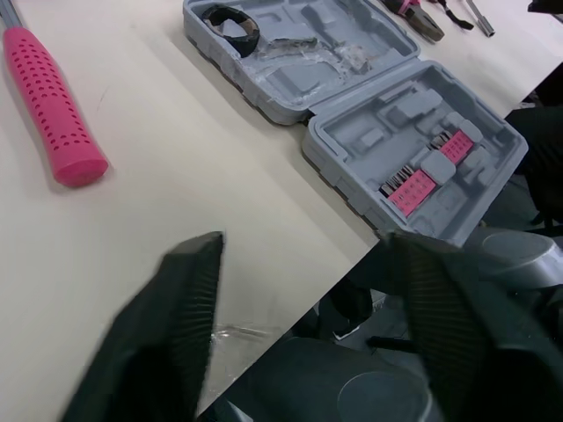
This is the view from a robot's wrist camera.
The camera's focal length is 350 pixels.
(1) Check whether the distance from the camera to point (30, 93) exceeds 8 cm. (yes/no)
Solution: yes
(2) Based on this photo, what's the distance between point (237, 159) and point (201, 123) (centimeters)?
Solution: 3.3 cm
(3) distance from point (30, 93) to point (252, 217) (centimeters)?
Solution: 12.6 cm
